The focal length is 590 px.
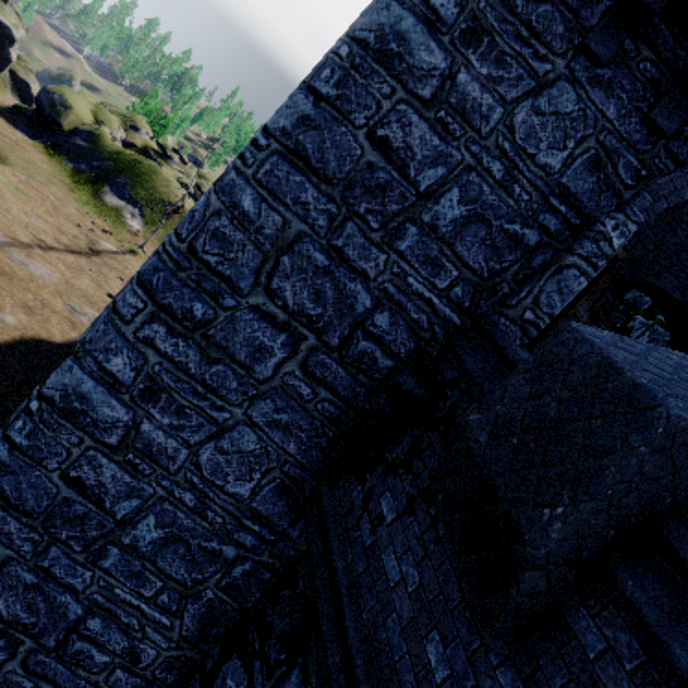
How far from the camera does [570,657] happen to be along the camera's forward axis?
3.54 metres

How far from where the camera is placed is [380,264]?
20.2 feet

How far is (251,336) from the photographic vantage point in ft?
21.1

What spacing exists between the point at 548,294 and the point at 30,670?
293 inches

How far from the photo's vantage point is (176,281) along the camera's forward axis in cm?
629

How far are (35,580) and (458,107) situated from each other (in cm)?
701

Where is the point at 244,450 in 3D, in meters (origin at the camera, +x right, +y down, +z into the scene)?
(-1.06, 1.15, 6.84)

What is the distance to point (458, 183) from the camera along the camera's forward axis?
231 inches

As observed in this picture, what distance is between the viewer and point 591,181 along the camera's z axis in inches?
229

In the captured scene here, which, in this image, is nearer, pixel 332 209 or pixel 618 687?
pixel 618 687

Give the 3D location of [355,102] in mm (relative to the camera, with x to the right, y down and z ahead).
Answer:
(125, -2396, 5676)

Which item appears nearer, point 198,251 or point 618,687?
point 618,687

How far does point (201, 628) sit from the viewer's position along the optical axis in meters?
7.55

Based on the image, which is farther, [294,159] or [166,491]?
[166,491]

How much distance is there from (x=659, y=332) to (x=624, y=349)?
9119 millimetres

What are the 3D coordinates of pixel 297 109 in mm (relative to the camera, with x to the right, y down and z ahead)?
(-438, -2348, 5804)

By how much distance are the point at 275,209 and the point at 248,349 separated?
5.00 ft

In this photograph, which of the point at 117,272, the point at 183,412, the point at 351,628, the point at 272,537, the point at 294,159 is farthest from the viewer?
the point at 117,272

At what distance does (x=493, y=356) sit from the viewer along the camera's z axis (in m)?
5.74

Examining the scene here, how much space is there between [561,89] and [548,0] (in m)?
0.84

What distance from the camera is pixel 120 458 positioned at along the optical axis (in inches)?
272

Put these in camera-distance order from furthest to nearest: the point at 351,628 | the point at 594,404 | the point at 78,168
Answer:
the point at 78,168, the point at 351,628, the point at 594,404

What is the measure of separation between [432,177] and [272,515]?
4.20 metres
